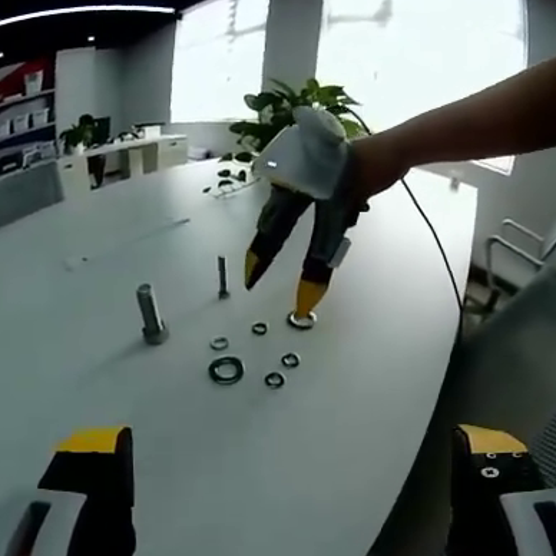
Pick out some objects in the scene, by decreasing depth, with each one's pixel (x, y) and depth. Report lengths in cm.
- green potted plant: [272, 108]; 80.9 cm
- metal bolt: [155, 331]; 32.0 cm
- metal ring washer: [218, 363]; 30.6 cm
- metal ring washer: [274, 380]; 29.5 cm

